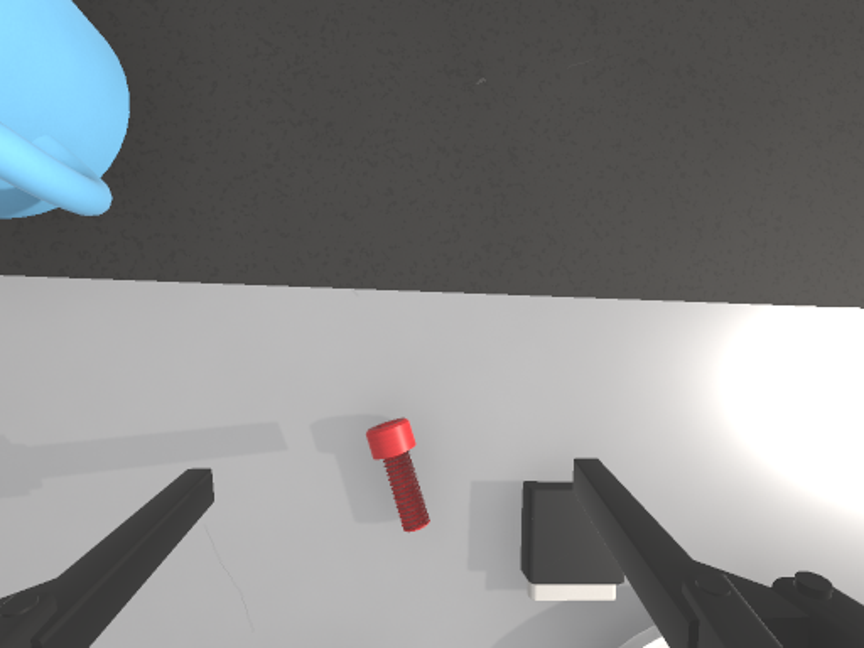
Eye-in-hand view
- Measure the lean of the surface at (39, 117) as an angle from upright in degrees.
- 0 deg.
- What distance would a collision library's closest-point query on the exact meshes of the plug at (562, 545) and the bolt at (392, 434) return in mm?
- 34 mm.
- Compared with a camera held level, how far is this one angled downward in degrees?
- 83 deg.
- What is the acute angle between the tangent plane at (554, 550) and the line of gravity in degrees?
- 90 deg.
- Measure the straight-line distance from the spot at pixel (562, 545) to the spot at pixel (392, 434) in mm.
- 69 mm.
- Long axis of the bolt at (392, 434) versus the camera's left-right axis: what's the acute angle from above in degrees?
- 73 deg.
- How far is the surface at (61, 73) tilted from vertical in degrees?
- 0 deg.
